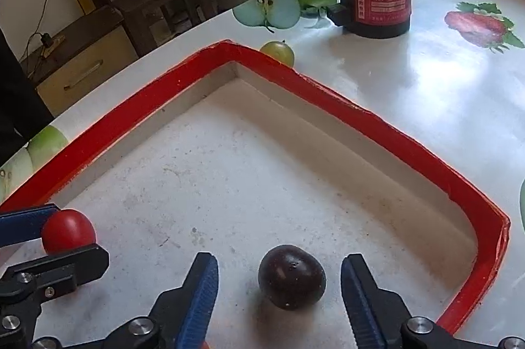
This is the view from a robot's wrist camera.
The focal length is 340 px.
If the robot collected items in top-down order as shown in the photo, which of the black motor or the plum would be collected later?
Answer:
the plum
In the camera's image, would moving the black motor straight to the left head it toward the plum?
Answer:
yes
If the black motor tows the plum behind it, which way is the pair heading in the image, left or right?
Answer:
right
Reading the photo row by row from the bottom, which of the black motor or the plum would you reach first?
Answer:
the plum
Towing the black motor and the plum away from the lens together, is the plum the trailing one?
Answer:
yes
